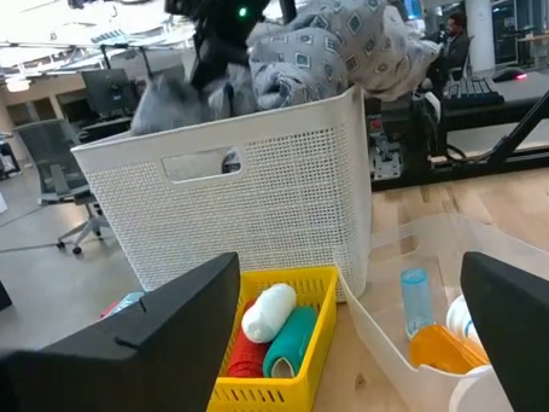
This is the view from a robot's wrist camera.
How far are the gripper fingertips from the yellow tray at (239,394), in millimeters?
219 mm

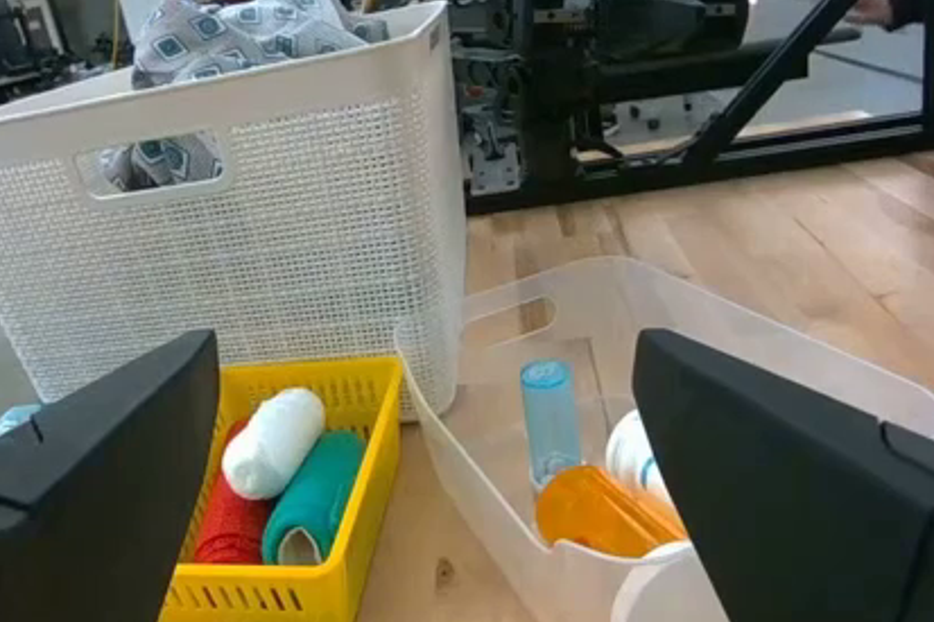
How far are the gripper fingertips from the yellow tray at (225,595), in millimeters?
219 mm

